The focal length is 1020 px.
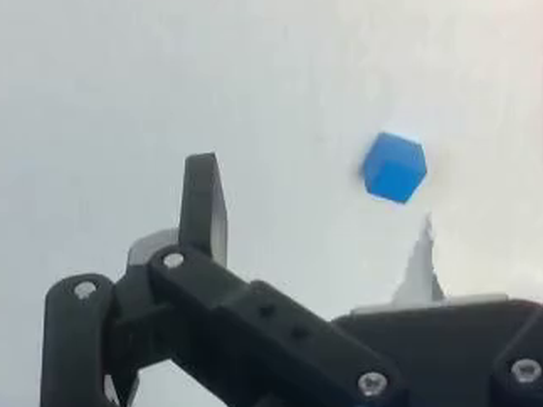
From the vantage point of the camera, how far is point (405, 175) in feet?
2.10

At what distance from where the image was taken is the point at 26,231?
2.348 ft

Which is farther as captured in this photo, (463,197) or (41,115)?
(463,197)

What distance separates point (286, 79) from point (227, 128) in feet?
0.17

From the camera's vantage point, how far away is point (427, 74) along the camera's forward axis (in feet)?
2.06

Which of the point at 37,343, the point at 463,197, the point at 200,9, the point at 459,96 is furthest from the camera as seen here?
the point at 37,343

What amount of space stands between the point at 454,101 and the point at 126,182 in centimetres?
22.0

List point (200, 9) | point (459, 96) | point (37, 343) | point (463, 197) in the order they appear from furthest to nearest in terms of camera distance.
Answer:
point (37, 343) > point (463, 197) > point (459, 96) > point (200, 9)

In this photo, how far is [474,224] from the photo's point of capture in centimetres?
70.8

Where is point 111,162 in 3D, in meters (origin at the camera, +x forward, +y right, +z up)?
(0.673, -0.105, 0.027)

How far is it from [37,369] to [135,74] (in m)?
0.31

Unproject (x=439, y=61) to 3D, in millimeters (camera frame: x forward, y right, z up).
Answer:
(620, 100, 84)

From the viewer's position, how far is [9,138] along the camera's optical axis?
2.171ft

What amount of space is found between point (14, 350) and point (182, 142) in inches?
10.25

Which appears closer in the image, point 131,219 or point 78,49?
point 78,49

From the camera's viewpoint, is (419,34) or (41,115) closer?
(419,34)

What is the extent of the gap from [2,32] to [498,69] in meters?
0.29

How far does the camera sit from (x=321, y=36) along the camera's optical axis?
608 millimetres

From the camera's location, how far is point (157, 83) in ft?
2.07

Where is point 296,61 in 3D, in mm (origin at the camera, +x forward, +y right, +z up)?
(620, 15, 84)

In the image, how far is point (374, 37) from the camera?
60.9 centimetres

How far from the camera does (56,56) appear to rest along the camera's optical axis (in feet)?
2.03

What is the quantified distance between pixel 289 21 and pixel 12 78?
0.568ft
